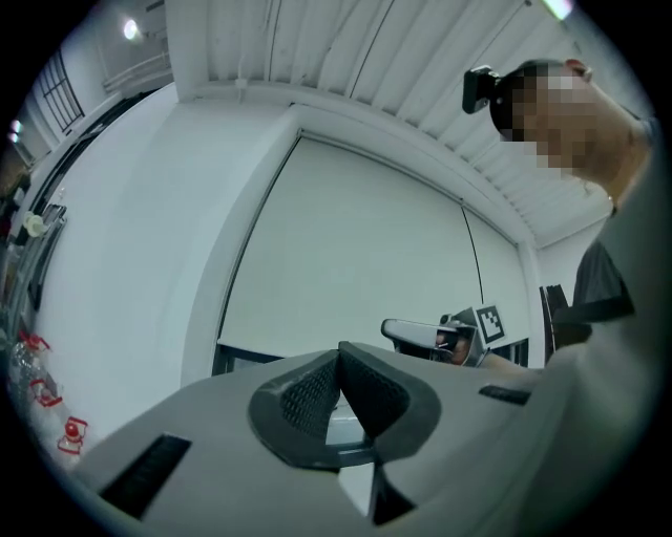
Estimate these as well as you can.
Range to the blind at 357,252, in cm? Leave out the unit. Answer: 80.6
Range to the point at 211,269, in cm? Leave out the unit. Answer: 45.0
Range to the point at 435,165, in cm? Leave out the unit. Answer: 114.9
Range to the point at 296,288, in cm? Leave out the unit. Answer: 66.3
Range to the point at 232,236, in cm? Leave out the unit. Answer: 55.6
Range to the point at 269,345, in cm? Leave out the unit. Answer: 55.9
